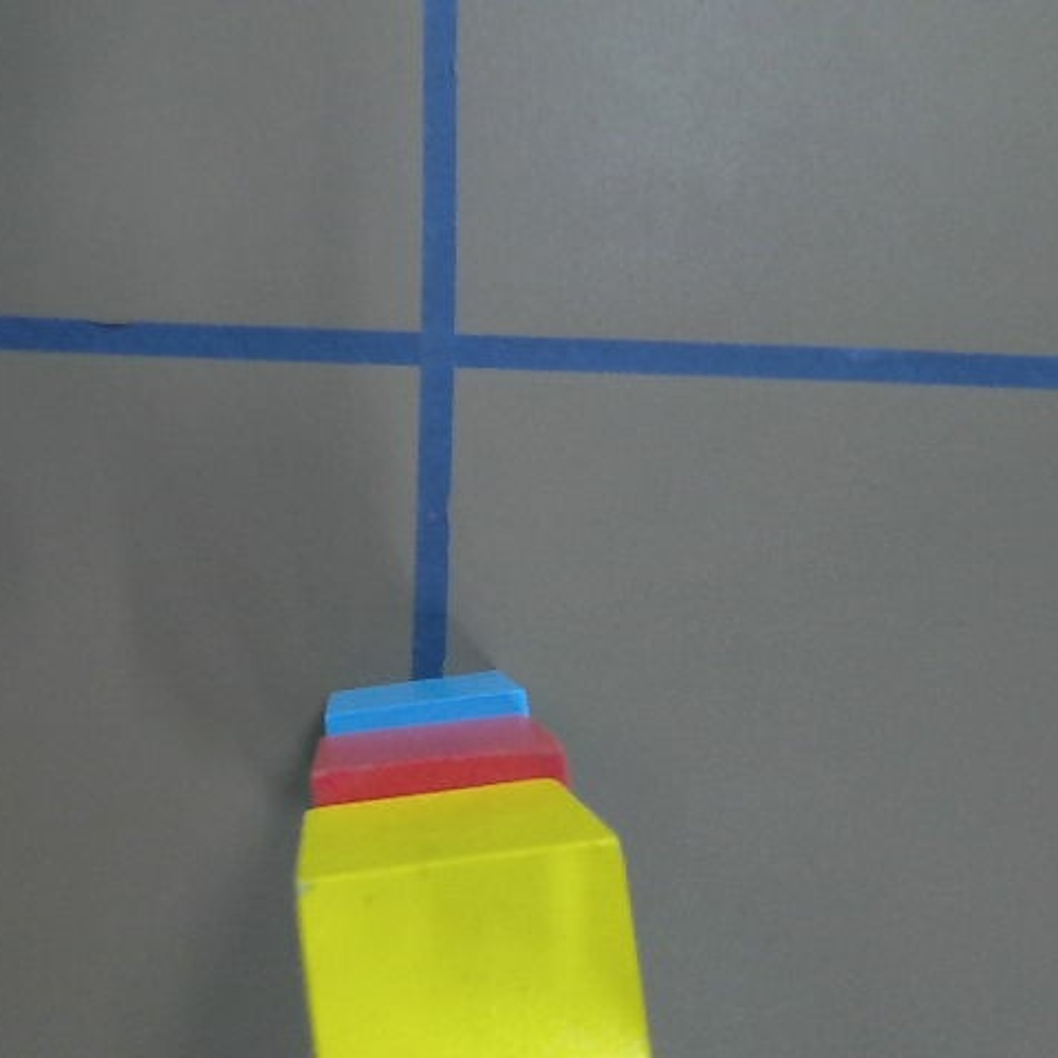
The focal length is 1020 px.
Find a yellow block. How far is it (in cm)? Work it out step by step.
Position in the image: (466, 913)
Edge pixels: (305, 950), (629, 914)
Apparent span = √((629 − 305)² + (950 − 914)²) = 326 px
True span ≈ 5.4 cm
Depth = focal length × true span ÷ apparent span = 1020 × 5.4 ÷ 326 = 16.9 cm
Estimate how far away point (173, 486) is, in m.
0.298
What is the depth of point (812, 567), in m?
0.301
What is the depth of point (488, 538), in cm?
29.9
